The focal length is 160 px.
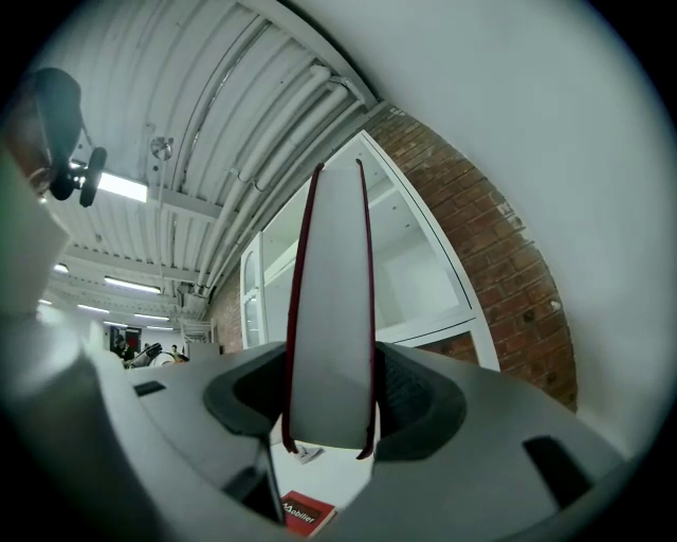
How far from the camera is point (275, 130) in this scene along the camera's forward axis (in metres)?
0.835

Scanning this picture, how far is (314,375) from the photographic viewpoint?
74 millimetres

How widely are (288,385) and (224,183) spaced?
2.018 metres

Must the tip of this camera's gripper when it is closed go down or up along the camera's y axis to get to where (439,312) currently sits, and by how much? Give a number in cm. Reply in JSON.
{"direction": "down", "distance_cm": 3.0}

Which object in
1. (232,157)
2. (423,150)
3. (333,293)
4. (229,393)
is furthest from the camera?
(232,157)

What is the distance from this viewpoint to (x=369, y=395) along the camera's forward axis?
2.74 inches

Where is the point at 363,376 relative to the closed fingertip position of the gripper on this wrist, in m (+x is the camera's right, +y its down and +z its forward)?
(0.021, 0.004, -0.033)

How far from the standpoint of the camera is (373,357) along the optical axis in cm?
7.8

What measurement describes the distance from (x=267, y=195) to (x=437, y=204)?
4.416 feet

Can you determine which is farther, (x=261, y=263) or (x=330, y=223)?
(x=261, y=263)

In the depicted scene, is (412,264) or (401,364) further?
(412,264)

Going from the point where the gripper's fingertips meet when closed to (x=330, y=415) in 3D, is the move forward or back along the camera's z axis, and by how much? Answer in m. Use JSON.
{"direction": "back", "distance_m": 0.042}

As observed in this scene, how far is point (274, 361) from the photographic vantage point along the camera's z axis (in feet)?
0.230

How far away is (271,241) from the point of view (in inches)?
34.21

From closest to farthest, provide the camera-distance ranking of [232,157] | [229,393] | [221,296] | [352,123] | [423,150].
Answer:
[229,393] < [423,150] < [352,123] < [232,157] < [221,296]

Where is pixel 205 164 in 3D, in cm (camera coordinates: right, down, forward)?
(-127.2, -99.6, 113.1)

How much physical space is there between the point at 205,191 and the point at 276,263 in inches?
63.74

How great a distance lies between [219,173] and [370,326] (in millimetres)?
1962

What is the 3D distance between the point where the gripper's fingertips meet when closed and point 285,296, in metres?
0.720

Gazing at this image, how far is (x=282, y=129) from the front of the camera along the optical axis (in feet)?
2.853

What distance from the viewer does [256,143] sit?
115.0cm

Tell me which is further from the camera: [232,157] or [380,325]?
[232,157]

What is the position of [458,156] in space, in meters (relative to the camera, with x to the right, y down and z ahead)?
(0.529, -0.487, 0.517)

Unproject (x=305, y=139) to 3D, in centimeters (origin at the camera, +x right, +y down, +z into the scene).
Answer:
(-23.2, -92.7, 96.7)

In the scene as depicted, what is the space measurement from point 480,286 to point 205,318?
5.097m

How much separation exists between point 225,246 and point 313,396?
214.7 cm

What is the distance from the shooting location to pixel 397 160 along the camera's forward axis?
0.717 meters
